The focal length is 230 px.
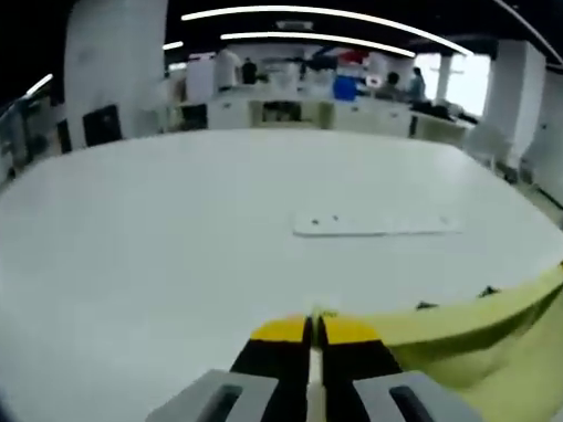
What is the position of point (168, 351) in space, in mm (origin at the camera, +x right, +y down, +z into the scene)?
(-106, 124, 166)

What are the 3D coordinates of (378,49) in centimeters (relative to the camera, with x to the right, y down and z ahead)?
(237.4, -429.4, 468.6)

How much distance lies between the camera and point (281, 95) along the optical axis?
1.964 meters

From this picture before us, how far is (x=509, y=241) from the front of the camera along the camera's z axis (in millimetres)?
275

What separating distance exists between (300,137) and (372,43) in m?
6.105

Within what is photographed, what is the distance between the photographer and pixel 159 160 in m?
0.568

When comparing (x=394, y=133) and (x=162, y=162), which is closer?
(x=162, y=162)

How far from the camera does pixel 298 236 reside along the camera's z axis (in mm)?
307

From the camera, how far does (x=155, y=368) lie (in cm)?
15.0

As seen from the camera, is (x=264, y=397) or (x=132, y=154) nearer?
(x=264, y=397)

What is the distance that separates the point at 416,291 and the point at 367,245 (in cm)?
9.1

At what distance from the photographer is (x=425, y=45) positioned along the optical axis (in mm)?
4042

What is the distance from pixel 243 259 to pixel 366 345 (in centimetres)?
20.8

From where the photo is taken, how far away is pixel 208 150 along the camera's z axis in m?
0.612

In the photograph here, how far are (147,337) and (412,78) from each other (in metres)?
5.202

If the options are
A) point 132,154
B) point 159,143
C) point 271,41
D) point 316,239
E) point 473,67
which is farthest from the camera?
point 271,41

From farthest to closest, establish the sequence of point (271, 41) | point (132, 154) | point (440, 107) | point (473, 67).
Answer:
point (271, 41) → point (473, 67) → point (440, 107) → point (132, 154)

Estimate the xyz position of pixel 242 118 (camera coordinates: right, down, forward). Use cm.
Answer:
(-36.4, -82.8, 199.1)

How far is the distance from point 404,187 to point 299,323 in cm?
42.8

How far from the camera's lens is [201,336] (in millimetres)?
184

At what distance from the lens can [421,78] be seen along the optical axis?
3498 millimetres

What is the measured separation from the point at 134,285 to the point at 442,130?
308.1cm

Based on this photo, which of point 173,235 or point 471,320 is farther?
point 173,235
